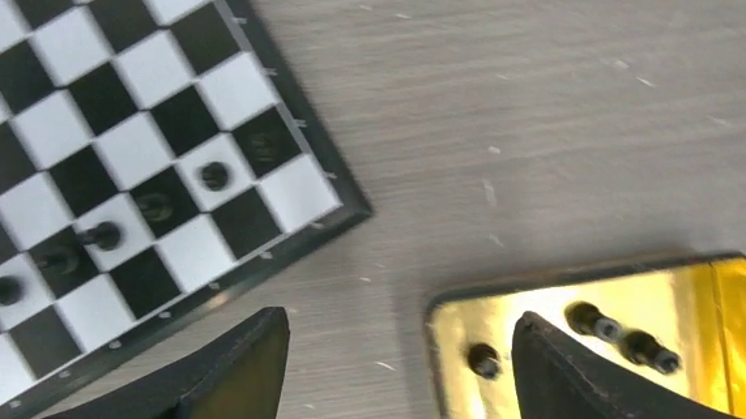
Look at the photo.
| the black pawn at pixel column 103, row 235 side relative to gripper (left/right) | Left |
| the board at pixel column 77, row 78 forward offset from the gripper tips along the gripper's axis | 18.1 cm |
| lateral move to align with the board | Left 17.1 cm |
| the gold tray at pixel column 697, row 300 left or right of hand | Right |
